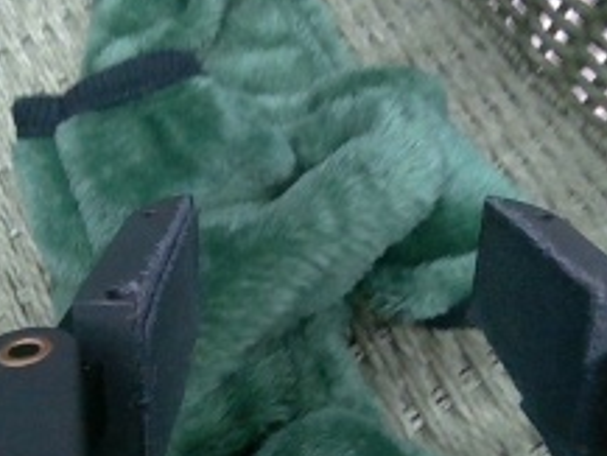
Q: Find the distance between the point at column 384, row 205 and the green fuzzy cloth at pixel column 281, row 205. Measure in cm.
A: 2.5 centimetres.
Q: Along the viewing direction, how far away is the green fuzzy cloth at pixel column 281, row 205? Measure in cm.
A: 15.0 centimetres.
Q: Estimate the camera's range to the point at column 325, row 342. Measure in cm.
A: 15.1 centimetres.
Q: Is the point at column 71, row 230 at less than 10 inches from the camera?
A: Yep.
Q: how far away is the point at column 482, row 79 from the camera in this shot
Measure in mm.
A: 221 millimetres.
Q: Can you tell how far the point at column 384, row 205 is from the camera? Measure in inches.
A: 5.9 inches.
